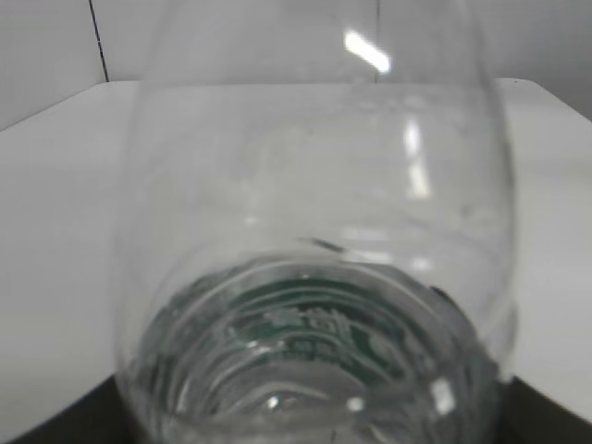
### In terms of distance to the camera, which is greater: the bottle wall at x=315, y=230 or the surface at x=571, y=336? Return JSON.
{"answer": "bottle wall at x=315, y=230"}

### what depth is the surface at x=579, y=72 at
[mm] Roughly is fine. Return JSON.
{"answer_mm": 620}

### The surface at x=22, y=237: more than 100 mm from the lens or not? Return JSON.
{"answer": true}

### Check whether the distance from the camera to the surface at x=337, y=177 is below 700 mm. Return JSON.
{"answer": true}

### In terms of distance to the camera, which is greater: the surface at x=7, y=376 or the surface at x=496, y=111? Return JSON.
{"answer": "surface at x=496, y=111"}

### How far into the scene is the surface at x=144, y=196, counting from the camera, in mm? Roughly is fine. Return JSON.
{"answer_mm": 336}

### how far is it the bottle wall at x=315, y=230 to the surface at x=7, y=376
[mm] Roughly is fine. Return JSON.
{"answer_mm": 175}

